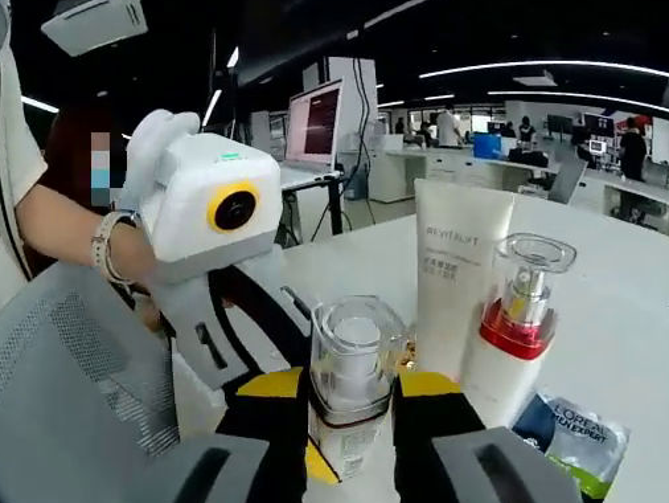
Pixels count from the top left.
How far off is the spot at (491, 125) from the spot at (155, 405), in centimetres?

Around 562.1cm

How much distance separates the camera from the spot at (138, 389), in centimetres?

Around 22.1cm

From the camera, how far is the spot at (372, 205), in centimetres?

Around 365.4cm

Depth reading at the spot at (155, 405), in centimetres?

Around 21.7cm

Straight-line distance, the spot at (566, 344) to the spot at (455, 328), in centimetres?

Around 21.8cm

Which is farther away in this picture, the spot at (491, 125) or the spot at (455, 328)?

The spot at (491, 125)

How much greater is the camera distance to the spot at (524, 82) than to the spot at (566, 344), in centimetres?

Around 337.9cm

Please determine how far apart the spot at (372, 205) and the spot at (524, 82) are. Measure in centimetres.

Around 394.3cm

